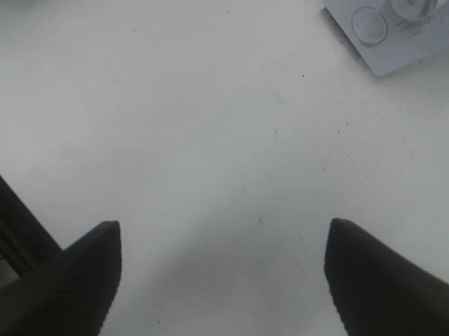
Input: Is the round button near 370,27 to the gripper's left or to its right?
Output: It's right for the round button near 370,27.
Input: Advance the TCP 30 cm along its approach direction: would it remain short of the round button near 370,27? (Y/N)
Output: N
